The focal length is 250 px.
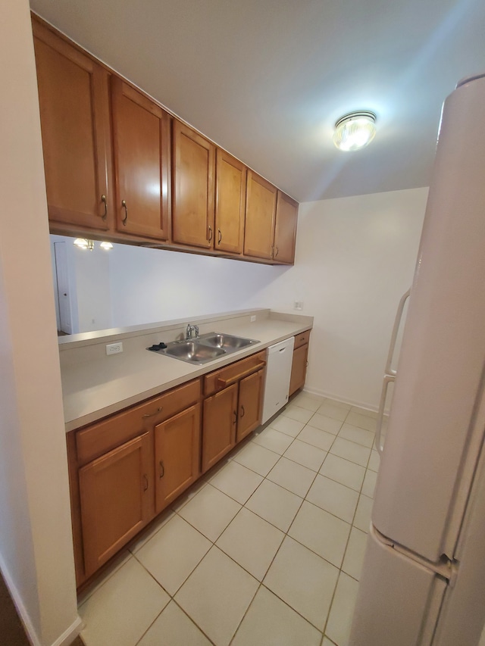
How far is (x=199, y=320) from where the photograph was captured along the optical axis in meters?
2.28

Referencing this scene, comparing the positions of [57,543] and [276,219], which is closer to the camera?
[57,543]

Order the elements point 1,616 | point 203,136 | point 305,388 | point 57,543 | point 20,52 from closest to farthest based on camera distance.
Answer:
point 20,52, point 57,543, point 1,616, point 203,136, point 305,388

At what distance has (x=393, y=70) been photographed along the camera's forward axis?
1092 millimetres

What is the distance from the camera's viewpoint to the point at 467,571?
1.87 feet

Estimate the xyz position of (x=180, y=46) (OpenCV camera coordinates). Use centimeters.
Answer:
(-26, -117, 104)

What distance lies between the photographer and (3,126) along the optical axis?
23.4 inches

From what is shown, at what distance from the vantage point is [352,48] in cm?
101

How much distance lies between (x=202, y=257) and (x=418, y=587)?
355 cm

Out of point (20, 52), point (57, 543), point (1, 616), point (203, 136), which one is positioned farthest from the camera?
point (203, 136)

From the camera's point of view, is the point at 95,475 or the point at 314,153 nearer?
the point at 95,475

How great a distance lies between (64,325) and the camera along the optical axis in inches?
203

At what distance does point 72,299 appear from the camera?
473 centimetres

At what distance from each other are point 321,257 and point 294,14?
7.05 feet

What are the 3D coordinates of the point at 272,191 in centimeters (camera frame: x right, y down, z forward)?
(30, -130, 245)

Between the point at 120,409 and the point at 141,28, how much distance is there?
5.07ft

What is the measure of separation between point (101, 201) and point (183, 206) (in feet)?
1.74

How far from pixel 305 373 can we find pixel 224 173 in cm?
235

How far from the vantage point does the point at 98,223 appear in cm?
120

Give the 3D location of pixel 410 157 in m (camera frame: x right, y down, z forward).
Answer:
(1.23, -1.21, 1.81)

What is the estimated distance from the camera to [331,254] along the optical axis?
2.82 meters

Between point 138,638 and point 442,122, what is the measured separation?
1.96 metres

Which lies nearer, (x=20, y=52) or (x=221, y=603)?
(x=20, y=52)
